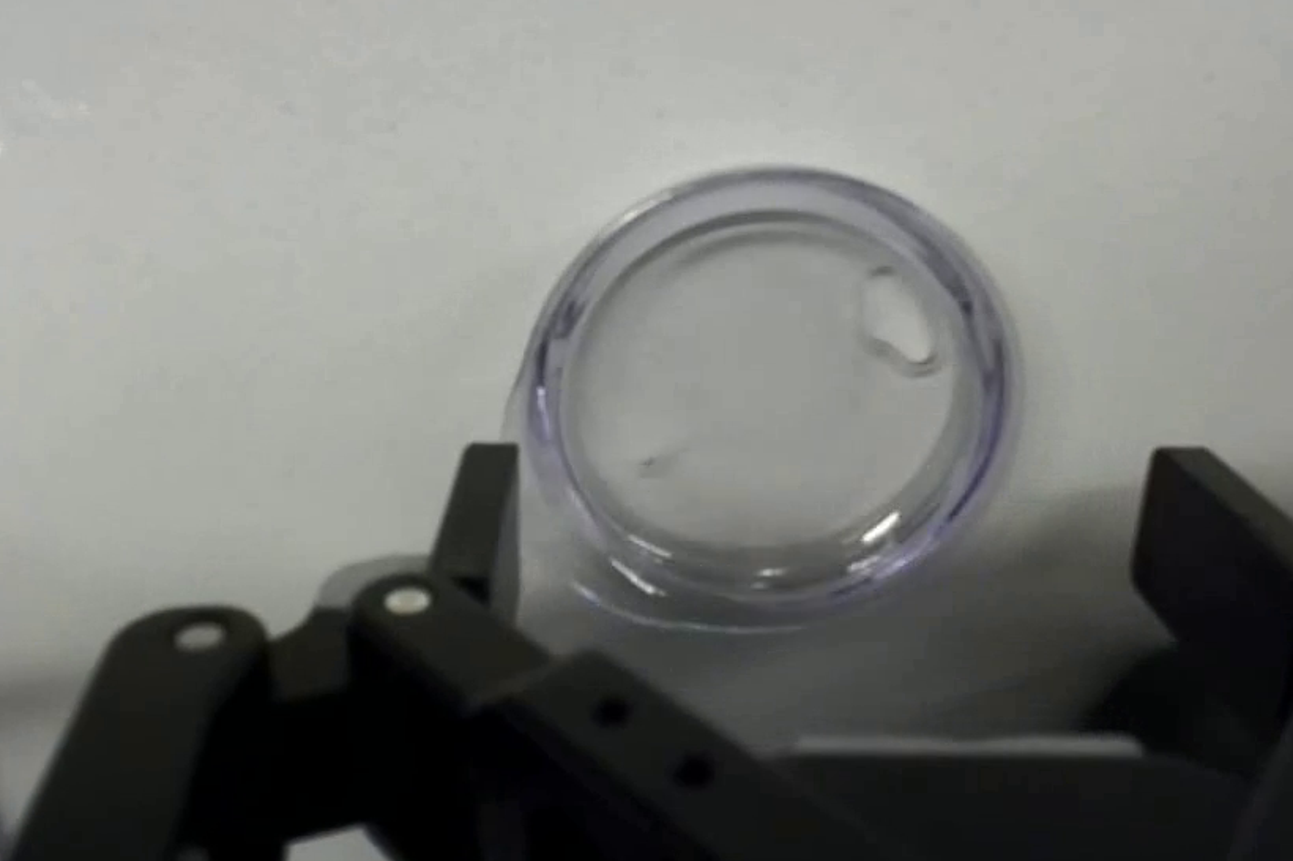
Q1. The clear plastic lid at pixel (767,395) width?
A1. Close to 8.2 centimetres.

